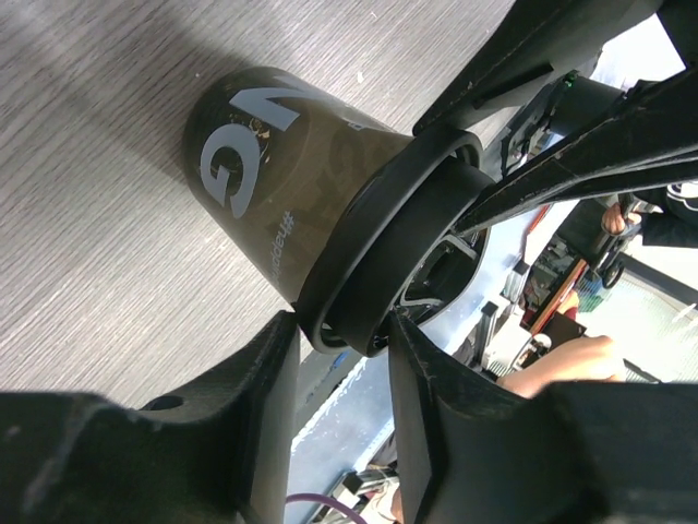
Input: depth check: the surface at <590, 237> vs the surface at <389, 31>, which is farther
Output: the surface at <590, 237>
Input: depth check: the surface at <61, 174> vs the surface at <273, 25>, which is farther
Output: the surface at <273, 25>
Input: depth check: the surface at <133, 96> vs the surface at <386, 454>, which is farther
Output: the surface at <386, 454>
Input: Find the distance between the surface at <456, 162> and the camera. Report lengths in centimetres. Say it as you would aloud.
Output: thirteen centimetres
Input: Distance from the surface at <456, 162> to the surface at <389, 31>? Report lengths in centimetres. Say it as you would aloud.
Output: fourteen centimetres
